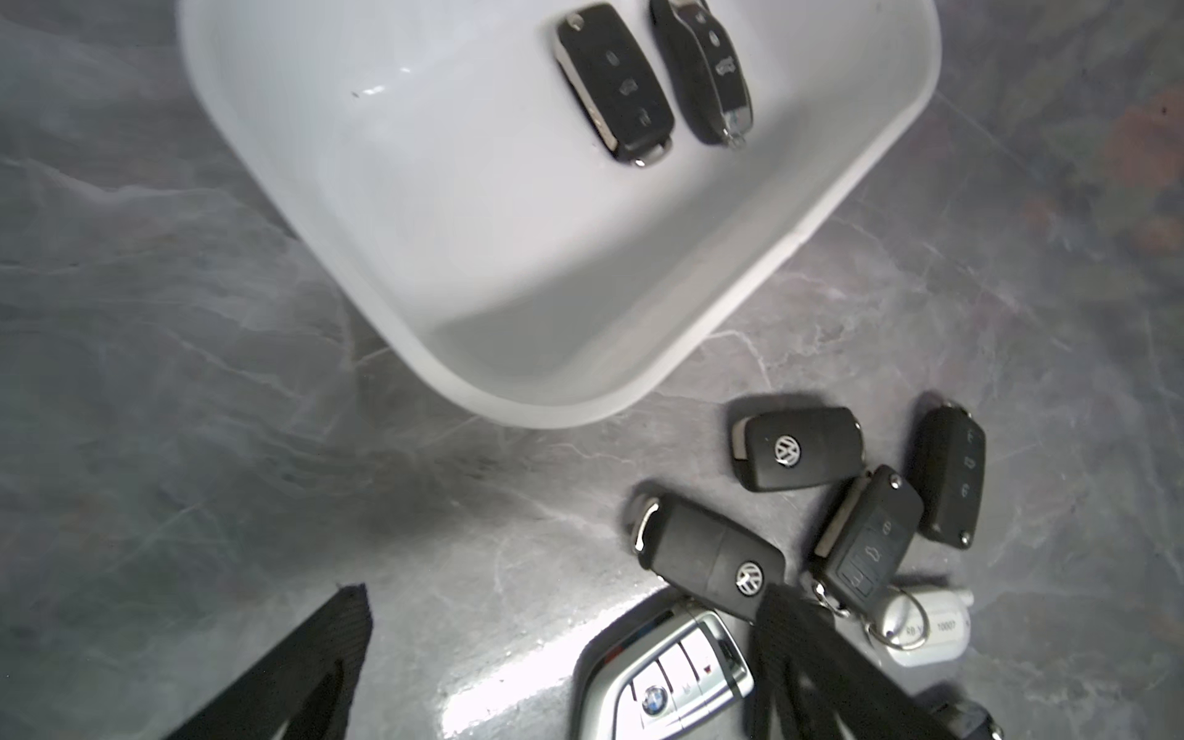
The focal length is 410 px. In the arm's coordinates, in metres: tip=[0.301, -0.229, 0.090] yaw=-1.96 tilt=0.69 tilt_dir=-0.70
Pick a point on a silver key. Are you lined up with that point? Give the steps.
Silver key: pixel (666, 686)
Where the gripper would land if it went straight down: (528, 539)
Offset right in the picture ~ 0.056 m
Offset up in the picture ~ -0.056 m
Picture right, in the arm's axes = (cos(yaw), sin(yaw)) = (cos(-1.96), sin(-1.96)) = (-0.379, -0.925)
Picture up, in the arm's axes = (-sin(yaw), cos(yaw)) = (0.925, -0.379)
Move = offset right * picture right + offset up * picture up = 0.056 * (-0.379, -0.925) + (-0.056) * (0.925, -0.379) = (-0.073, -0.031) m
Target = tip + move = (0.301, -0.229) + (-0.073, -0.031) = (0.228, -0.260) m
Length of the move = sqrt((-0.073)**2 + (-0.031)**2) = 0.079 m
Lined up (within 0.02 m)? 0.079 >= 0.02, so no
